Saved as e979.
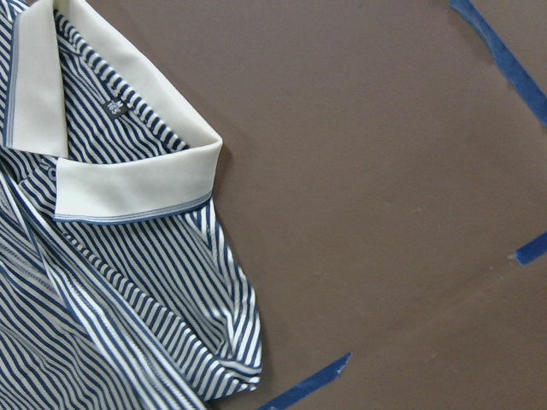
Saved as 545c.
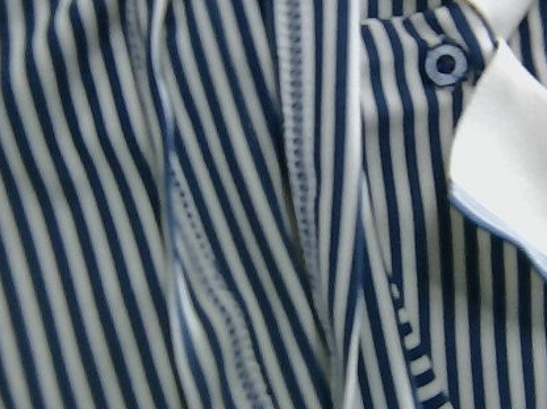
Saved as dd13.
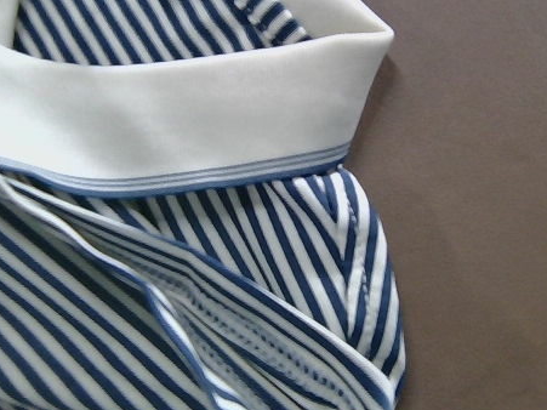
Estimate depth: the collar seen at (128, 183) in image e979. About 11.3 inches.
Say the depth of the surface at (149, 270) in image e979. About 11.7 inches.
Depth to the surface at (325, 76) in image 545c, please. About 5.5 inches.
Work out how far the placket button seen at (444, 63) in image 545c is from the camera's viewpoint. About 5.6 inches.
